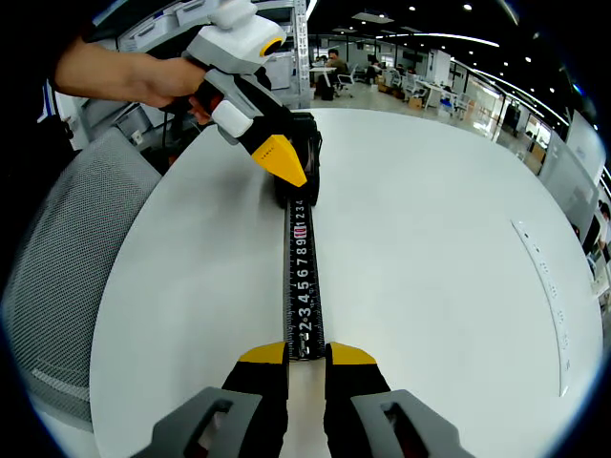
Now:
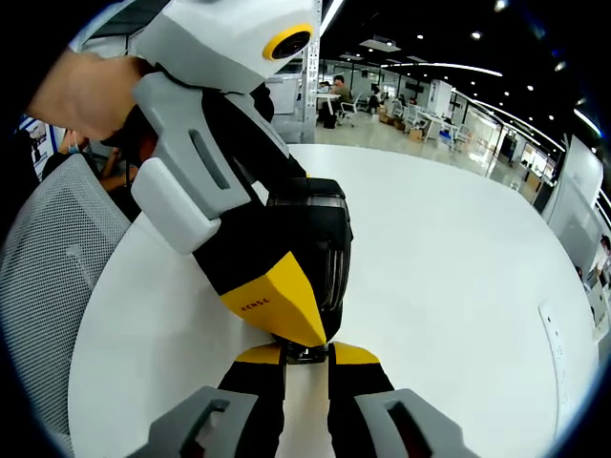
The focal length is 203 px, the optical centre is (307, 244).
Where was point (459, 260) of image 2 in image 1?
[422, 174]
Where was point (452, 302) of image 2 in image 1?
[413, 196]
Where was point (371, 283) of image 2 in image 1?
[346, 181]
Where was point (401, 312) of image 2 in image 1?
[367, 196]
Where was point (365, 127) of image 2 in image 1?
[364, 97]
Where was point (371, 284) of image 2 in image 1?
[345, 181]
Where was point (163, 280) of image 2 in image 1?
[198, 196]
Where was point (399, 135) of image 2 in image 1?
[399, 103]
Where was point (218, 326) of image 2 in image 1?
[240, 210]
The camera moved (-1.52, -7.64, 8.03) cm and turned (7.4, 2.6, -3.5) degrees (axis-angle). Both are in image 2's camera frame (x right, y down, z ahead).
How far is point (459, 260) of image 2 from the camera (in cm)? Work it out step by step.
Same point in image 1: (422, 174)
Lens distortion: too large to triangulate
Depth by eye ≈ 18.5 cm
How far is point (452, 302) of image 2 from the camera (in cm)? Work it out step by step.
Same point in image 1: (413, 196)
Lens distortion: too large to triangulate
Depth by eye ≈ 14.7 cm
